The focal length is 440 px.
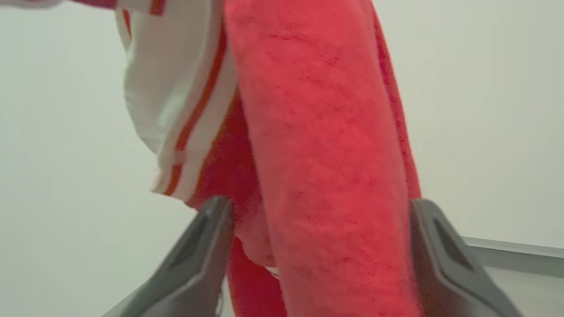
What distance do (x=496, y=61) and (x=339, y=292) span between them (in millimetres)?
730

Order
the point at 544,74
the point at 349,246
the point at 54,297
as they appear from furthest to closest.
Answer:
1. the point at 54,297
2. the point at 544,74
3. the point at 349,246

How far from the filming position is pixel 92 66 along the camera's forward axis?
0.82 m

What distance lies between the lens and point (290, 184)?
0.09 m

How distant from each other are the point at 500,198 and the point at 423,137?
0.593ft

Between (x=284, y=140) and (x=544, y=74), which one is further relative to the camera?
(x=544, y=74)

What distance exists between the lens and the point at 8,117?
2.323 feet

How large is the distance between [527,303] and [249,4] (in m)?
0.85

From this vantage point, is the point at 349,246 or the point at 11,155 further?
the point at 11,155

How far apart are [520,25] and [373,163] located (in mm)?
707

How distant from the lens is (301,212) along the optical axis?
0.09 m

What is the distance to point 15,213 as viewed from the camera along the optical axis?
72.3 centimetres

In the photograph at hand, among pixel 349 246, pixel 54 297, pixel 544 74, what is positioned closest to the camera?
pixel 349 246

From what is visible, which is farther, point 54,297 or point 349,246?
point 54,297

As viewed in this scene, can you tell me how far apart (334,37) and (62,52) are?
2.635 feet

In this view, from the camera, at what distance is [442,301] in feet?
0.27

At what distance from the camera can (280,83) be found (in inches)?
3.32

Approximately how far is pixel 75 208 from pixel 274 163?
816 mm

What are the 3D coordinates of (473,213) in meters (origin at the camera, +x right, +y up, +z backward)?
(0.371, -0.108, -0.827)

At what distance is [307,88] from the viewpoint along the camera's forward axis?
84mm

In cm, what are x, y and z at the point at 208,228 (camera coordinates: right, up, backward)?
(-1.6, -1.6, -9.7)

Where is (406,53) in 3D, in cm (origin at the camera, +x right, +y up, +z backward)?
(22.2, 18.7, -77.7)

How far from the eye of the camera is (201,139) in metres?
0.12
